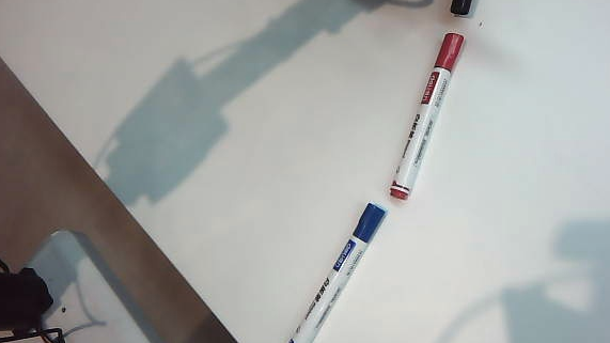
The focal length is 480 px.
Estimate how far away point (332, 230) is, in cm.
42.8
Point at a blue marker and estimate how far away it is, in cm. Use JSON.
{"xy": [370, 221], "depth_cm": 40.4}
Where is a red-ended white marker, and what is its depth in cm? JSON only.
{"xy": [424, 122], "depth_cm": 40.4}
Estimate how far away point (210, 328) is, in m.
1.338
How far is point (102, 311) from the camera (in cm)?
50.4
